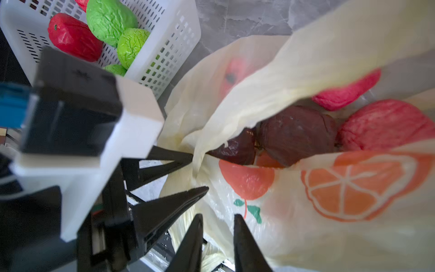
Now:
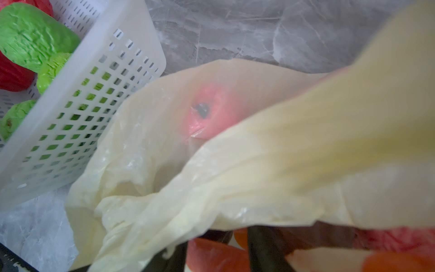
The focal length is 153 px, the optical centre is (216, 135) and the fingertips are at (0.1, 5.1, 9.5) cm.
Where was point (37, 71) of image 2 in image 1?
[113, 44]
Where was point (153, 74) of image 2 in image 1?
[191, 43]
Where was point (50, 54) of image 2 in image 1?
[120, 30]
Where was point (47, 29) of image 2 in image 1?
[118, 11]
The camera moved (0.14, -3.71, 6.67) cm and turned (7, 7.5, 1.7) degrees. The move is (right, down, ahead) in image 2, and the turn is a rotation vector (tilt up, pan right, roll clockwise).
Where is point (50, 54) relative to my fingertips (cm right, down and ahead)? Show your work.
In image 1: (120, 30)
Lens distortion: small
With the camera's turn undone = (120, 30) rotated by (-7, -7.5, -1.7) degrees = (95, 50)
Disparity in x = 95 − 50 = 45 px
Pixels from centre = 95 − 216 = -121 px
Depth = (focal length × move right − pixels from centre × move ahead) / disparity = (153 × 0.14 − (-121) × 6.67) / 45 = (21.42 − (-807.07)) / 45 = 828.49 / 45 = 18.4 cm
Right of the camera ≈ -20.1 cm
Down from the camera ≈ -9.1 cm
Offset = (right, down, depth) − fingertips = (-20.1, -9.1, 18.4) − (0.1, 5.1, 9.5) = (-20.2, -14.2, 8.9) cm
Is that point where the fingertips would close? no
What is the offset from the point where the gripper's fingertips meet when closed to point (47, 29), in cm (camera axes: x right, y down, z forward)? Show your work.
In image 1: (118, 11)
Lens distortion: small
With the camera's turn undone = (118, 11) rotated by (-7, -7.5, -1.7) degrees = (94, 33)
Disparity in x = 94 − 47 = 47 px
Pixels from centre = 94 − 216 = -122 px
Depth = (focal length × move right − pixels from centre × move ahead) / disparity = (153 × 0.14 − (-122) × 6.67) / 47 = (21.42 − (-813.74)) / 47 = 835.16 / 47 = 17.8 cm
Right of the camera ≈ -19.8 cm
Down from the camera ≈ -11.6 cm
Offset = (right, down, depth) − fingertips = (-19.8, -11.6, 17.8) − (0.1, 5.1, 9.5) = (-19.9, -16.7, 8.3) cm
Is that point where the fingertips would close? no
